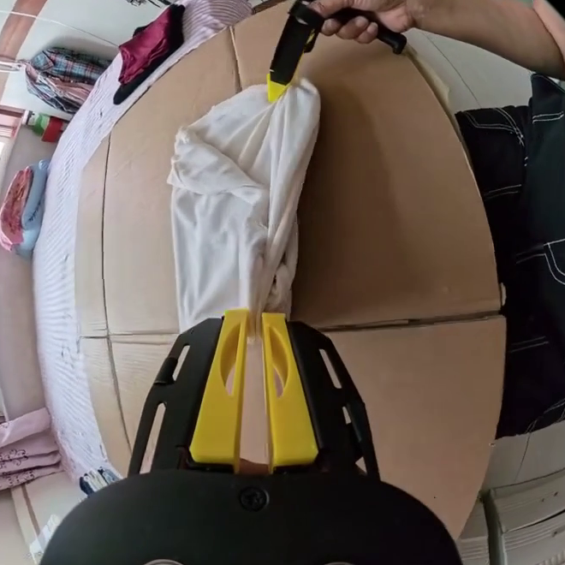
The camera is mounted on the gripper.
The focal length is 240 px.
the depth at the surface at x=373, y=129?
270 millimetres

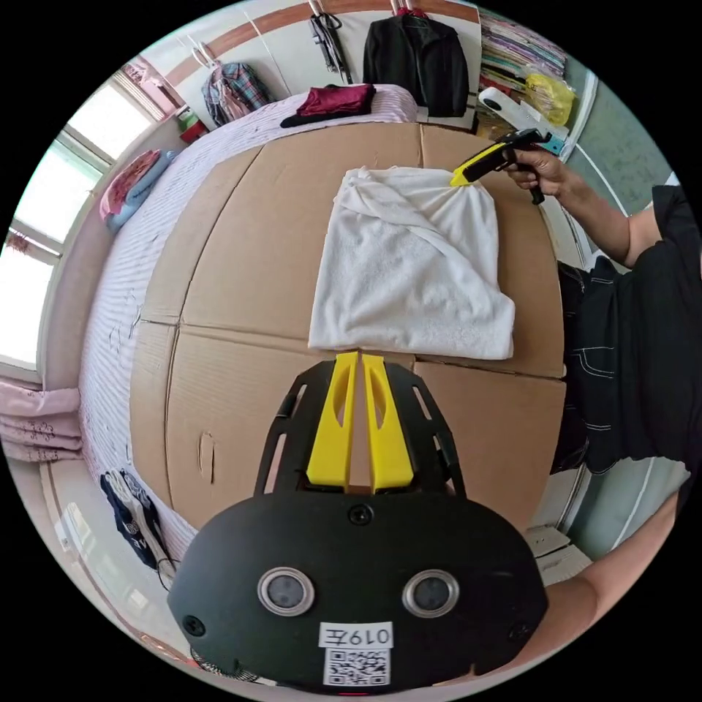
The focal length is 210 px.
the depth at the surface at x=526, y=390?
257 millimetres

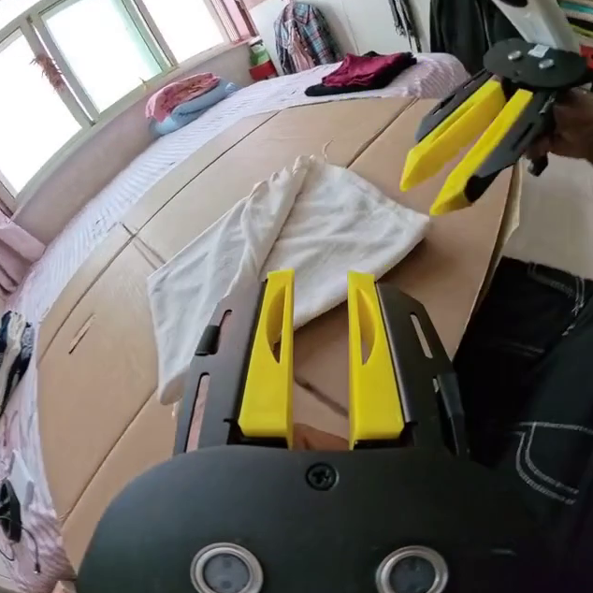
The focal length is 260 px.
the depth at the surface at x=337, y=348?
295 millimetres

